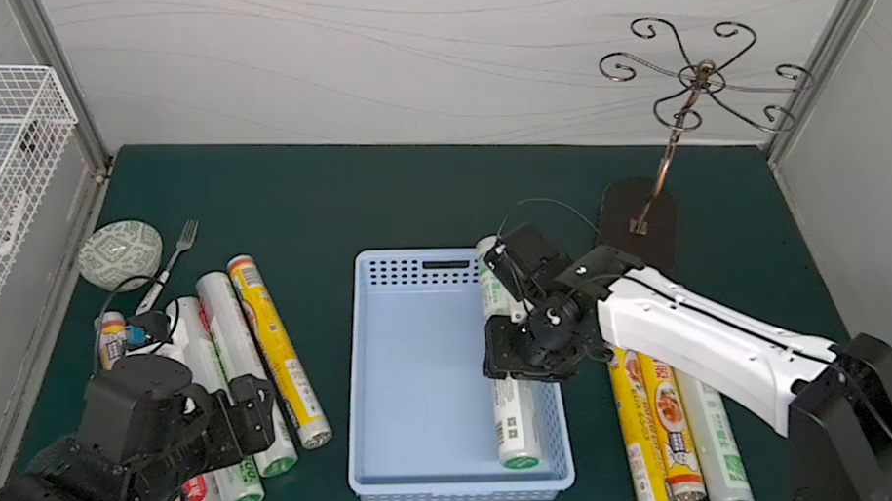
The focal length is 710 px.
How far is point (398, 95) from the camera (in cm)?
116.4
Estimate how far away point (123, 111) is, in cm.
117.7
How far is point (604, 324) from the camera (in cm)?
61.7
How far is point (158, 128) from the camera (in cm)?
120.8
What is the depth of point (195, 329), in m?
0.967
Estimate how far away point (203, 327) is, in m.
0.973
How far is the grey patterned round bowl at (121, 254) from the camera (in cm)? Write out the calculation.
Actual size ~ 11.0 cm
Opposite edges: (85, 240), (157, 268)
Size in the image = sqrt((157 - 85)**2 + (268 - 240)**2) = 77 px
Depth = focal length * actual size / size in the image = 710 * 11.0 / 77 = 101.4 cm
